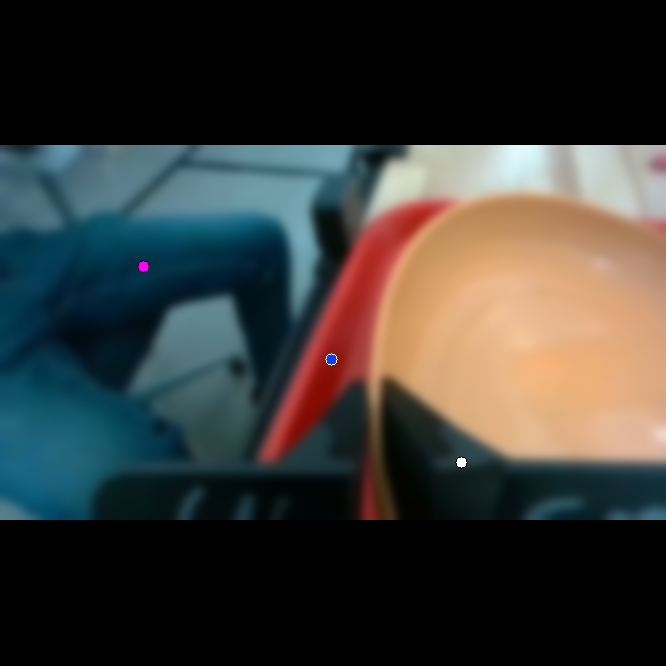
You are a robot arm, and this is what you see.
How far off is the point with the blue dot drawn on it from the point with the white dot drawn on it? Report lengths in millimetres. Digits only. 154
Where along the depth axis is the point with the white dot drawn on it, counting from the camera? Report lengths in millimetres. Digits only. 56
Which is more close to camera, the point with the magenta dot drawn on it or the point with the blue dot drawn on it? point with the blue dot drawn on it
